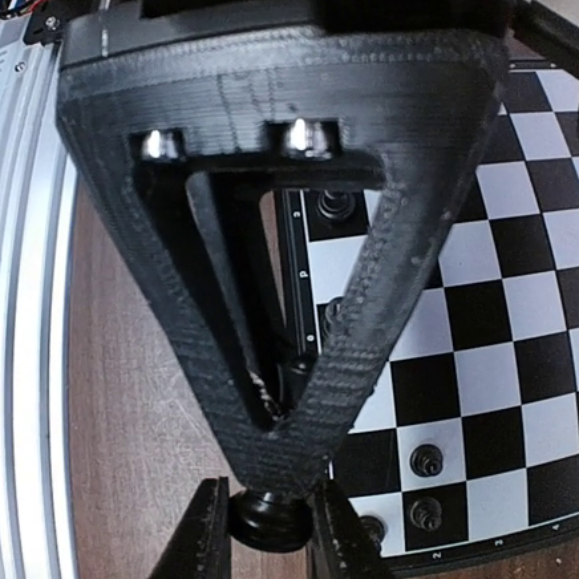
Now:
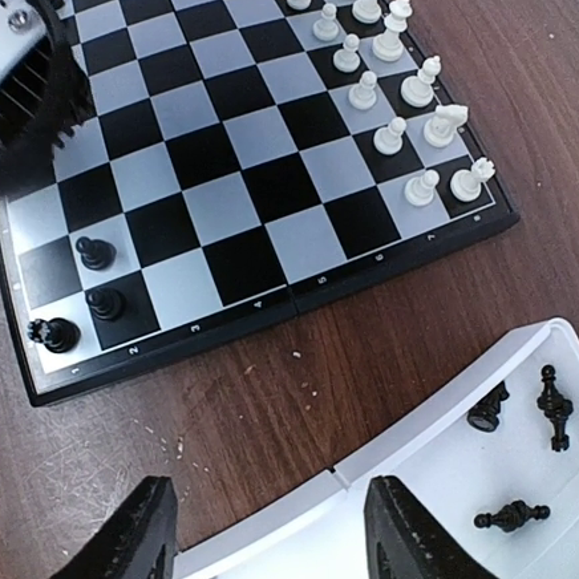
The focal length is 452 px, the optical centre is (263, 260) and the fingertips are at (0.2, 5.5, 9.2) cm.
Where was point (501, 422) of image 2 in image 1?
out of view
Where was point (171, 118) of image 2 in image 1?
[522, 316]
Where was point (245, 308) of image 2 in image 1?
[544, 530]
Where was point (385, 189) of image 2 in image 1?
out of view
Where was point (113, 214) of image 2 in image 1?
[450, 416]
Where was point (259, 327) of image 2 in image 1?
[547, 544]
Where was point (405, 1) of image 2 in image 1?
out of view
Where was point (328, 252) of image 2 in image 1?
out of view
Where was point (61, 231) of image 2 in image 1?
[389, 422]
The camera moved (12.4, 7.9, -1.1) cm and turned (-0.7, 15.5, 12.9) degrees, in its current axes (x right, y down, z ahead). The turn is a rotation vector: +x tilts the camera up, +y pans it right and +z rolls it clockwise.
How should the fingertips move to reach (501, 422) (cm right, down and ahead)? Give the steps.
Match in image 1: out of view, so can't triangulate
Depth by eye ≈ 21.3 cm
Right of the camera ≈ 13.1 cm
Down from the camera ≈ 8.9 cm
Offset = (right, down, depth) − fingertips = (13.1, 8.9, 21.3) − (0.2, 5.5, 9.2) = (12.9, 3.4, 12.1) cm
Between the fingers? no
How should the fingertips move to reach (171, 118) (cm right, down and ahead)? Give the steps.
Match in image 1: (522, 316)
Lens distortion: too large to triangulate
Depth by eye ≈ 23.6 cm
Right of the camera ≈ -5.0 cm
Down from the camera ≈ -7.8 cm
Offset = (right, down, depth) − fingertips = (-5.0, -7.8, 23.6) − (0.2, 5.5, 9.2) = (-5.2, -13.3, 14.4) cm
Between the fingers? no
